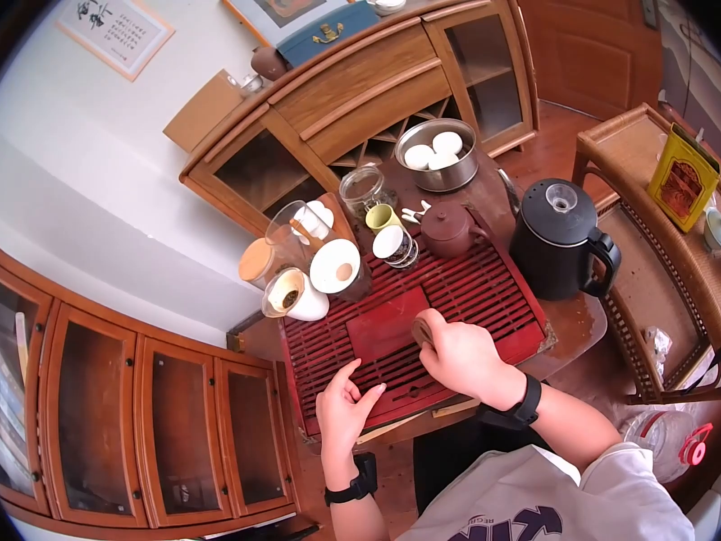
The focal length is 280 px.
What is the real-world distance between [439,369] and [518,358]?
0.116m

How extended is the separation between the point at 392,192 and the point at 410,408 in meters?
0.424

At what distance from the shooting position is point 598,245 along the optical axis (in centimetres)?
23.1

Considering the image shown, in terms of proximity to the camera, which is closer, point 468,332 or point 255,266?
point 468,332

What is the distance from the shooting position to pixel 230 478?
0.779 m

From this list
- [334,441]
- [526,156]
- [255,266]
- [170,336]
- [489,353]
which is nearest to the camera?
[489,353]

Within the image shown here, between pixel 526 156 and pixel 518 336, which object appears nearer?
pixel 518 336

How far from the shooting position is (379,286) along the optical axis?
1.499ft

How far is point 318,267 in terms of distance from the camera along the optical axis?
0.420 m

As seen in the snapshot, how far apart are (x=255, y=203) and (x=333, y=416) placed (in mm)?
1033

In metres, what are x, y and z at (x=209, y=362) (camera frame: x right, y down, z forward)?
(-0.633, 0.371, 0.986)

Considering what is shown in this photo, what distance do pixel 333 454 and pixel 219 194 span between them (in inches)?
38.61

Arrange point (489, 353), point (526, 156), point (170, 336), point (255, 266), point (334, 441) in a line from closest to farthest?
point (489, 353) < point (334, 441) < point (255, 266) < point (170, 336) < point (526, 156)

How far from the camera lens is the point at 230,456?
835 mm

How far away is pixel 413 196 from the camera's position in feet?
1.901

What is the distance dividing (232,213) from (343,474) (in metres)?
1.029

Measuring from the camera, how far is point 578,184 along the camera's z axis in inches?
20.48

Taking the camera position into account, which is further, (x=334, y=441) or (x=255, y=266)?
(x=255, y=266)

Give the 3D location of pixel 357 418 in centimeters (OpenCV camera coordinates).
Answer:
(-0.4, 20.1, 34.0)

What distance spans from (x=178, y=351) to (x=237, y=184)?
809 mm

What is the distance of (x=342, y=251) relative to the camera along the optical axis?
416mm

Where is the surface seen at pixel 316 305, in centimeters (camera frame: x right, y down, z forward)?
(-7.2, 5.7, 44.4)

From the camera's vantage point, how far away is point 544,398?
0.749ft
